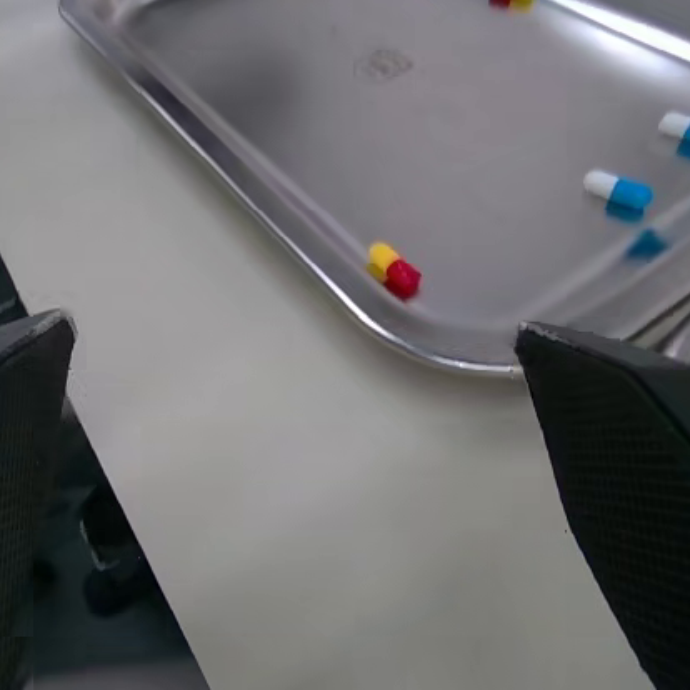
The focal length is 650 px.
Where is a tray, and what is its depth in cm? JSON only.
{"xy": [315, 35], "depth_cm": 30.5}
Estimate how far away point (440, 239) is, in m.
0.22
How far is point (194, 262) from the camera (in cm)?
22.7
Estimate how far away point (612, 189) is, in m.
0.21
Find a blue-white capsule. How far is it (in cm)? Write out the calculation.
Pixel: (630, 194)
Opposite edges: (586, 179), (651, 201)
Size in the image = sqrt((651 - 586)^2 + (201 - 179)^2) = 69 px
Real size ≈ 2.1 cm
Distance = focal length * real size / size in the image = 650 * 2.1 / 69 = 19.8 cm
